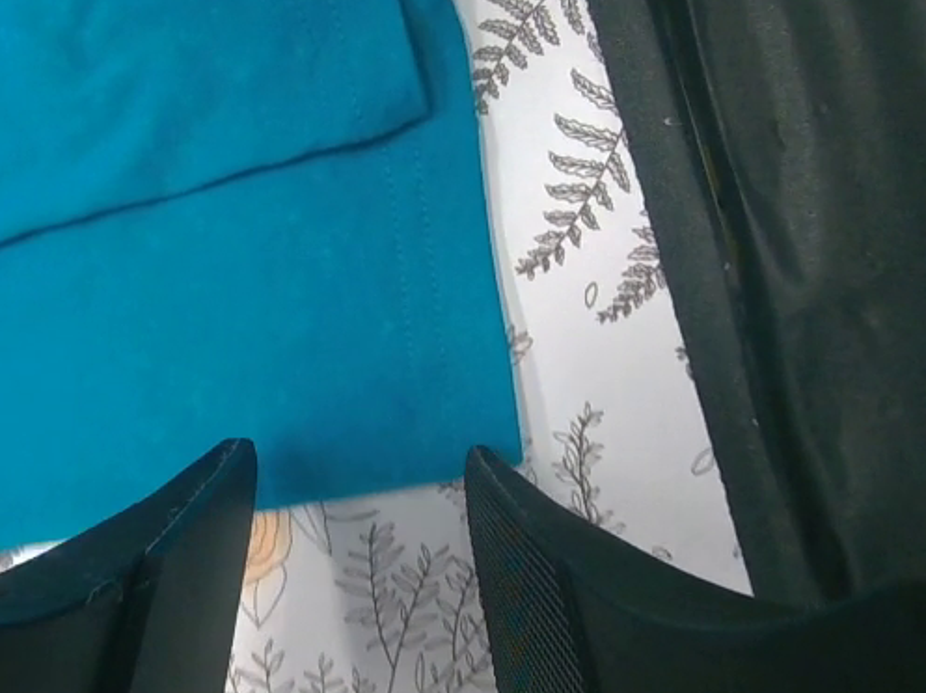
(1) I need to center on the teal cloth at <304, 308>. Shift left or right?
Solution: left
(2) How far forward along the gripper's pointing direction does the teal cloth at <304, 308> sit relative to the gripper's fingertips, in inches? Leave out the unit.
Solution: 1.3
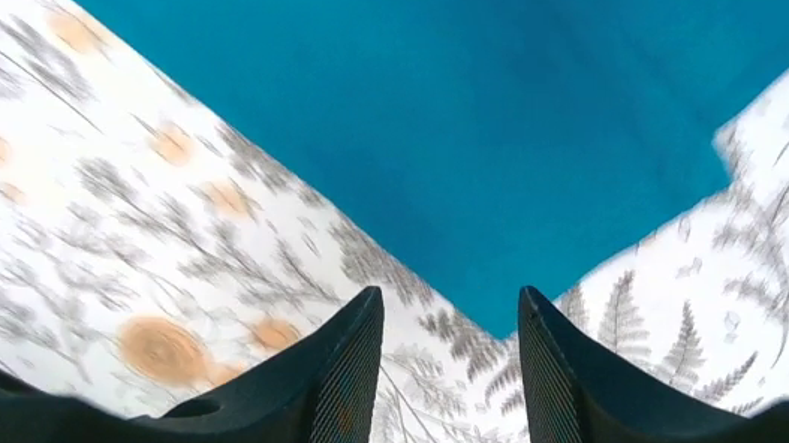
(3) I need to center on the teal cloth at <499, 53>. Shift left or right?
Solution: right
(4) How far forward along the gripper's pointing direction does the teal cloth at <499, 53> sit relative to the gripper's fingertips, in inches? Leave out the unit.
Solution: 3.3
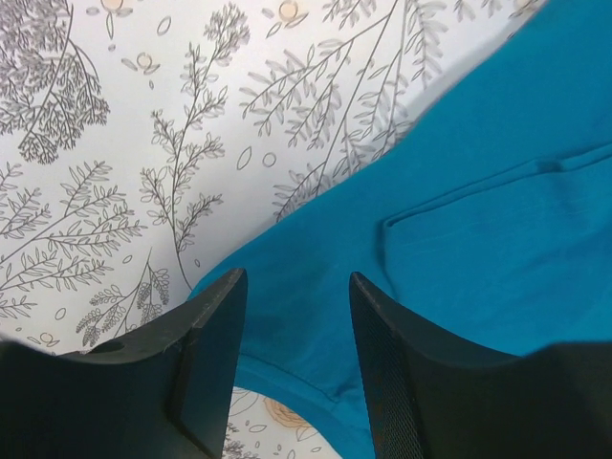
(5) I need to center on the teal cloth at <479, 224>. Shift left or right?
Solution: right
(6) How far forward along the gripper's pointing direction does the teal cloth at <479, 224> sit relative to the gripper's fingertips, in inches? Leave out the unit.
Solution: 1.3
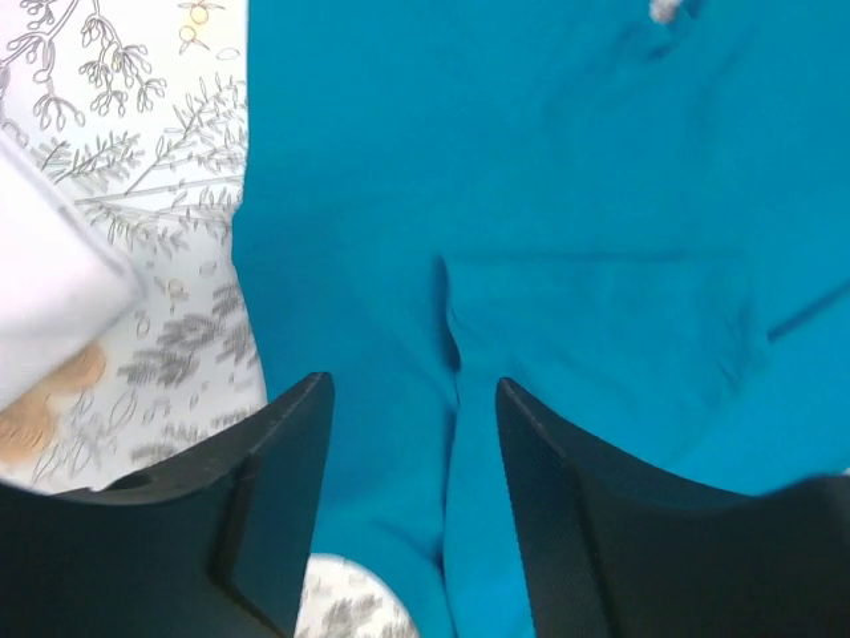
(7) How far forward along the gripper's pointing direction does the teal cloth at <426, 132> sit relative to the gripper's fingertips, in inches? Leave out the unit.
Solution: 5.3
